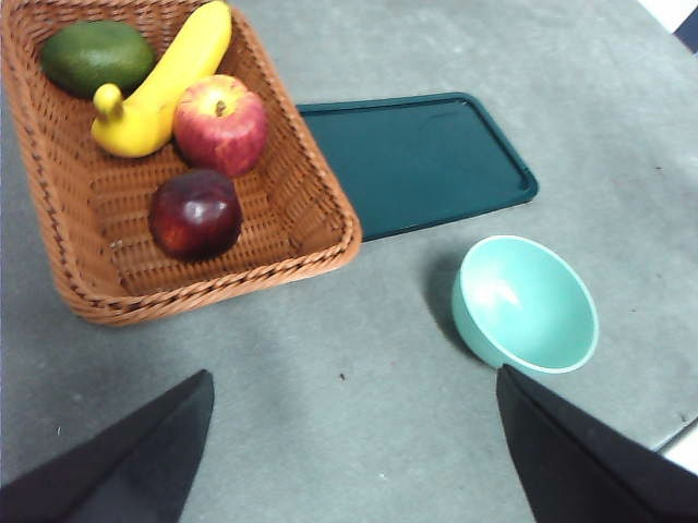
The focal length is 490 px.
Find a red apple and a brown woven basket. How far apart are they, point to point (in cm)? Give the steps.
Red apple: at (220, 122), depth ~ 36.0 cm
Brown woven basket: at (317, 233), depth ~ 37.9 cm
Offset across the image ~ 10.5 cm
Depth offset = 37.9 - 36.0 = 1.9 cm
Total distance = sqrt(offset across the image**2 + depth offset**2) = sqrt(10.5**2 + 1.9**2) = 10.7 cm
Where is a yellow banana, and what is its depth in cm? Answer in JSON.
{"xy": [165, 82], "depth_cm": 38.4}
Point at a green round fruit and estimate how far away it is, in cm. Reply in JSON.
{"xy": [96, 56], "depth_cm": 38.0}
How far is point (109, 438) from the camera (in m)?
0.09
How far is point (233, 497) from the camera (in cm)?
30.4
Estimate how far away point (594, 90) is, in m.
0.72
